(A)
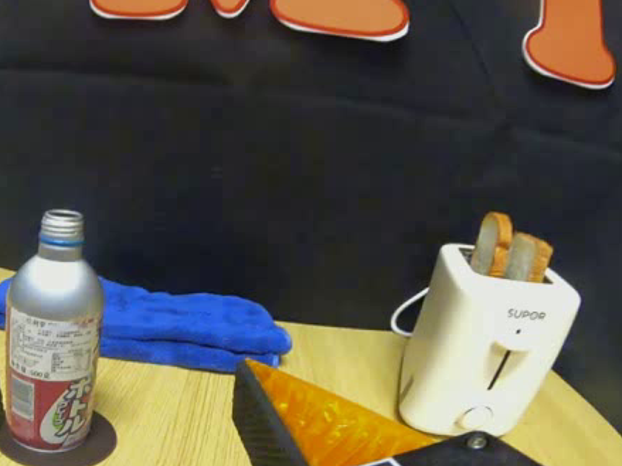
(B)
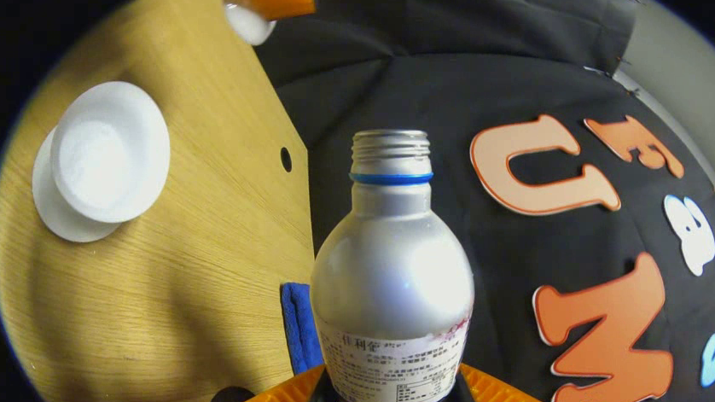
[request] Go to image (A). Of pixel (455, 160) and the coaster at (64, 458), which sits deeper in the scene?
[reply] Pixel (455, 160)
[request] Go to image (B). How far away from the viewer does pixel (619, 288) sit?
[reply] Roughly 26.9 cm
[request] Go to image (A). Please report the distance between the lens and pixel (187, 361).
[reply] Roughly 42.5 cm
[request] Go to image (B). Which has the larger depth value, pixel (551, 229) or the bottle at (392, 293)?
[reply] Pixel (551, 229)
